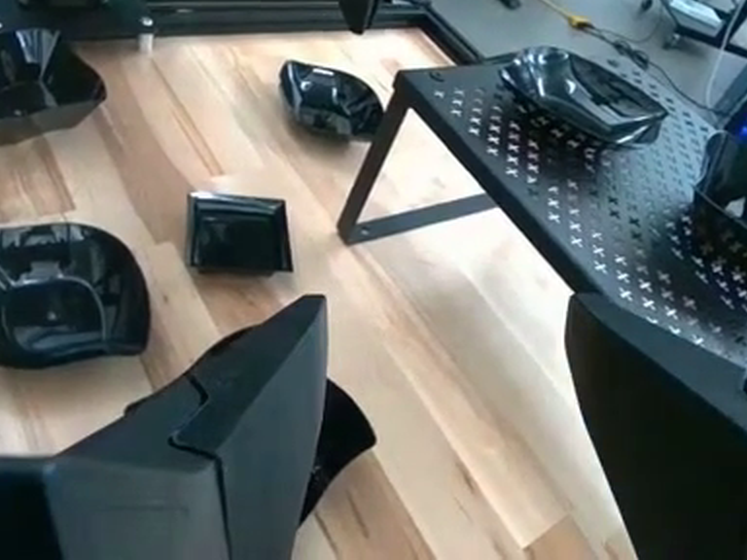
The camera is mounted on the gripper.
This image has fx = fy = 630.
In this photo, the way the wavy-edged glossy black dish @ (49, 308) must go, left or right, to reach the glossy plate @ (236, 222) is right.
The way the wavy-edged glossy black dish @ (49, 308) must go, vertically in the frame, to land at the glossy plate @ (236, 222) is up.
